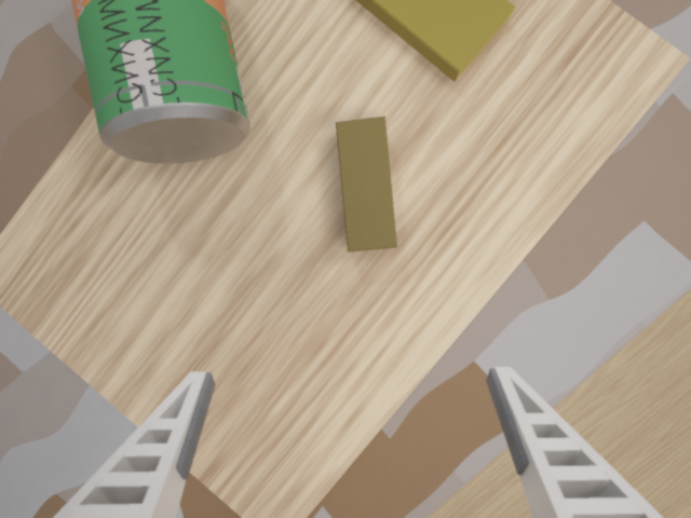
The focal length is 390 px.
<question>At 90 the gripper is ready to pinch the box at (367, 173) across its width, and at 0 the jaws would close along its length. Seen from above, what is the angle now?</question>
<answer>~86°</answer>
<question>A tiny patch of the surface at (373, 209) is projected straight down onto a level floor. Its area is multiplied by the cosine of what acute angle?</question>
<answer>~0°</answer>
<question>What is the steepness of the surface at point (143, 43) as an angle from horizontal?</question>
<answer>~12°</answer>
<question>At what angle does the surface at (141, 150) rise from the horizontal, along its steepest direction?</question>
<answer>~90°</answer>
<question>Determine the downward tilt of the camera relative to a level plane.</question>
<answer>~85°</answer>
